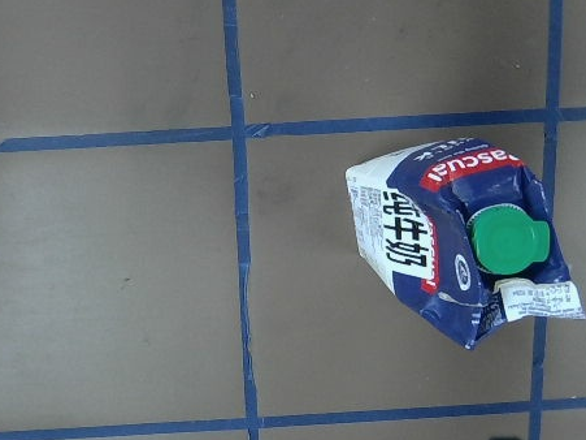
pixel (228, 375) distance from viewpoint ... 49 centimeters
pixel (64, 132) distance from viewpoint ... 44 centimeters
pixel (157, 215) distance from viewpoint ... 46 centimeters
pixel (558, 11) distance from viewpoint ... 45 centimeters
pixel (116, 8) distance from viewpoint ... 43 centimeters
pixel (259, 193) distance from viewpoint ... 46 centimeters
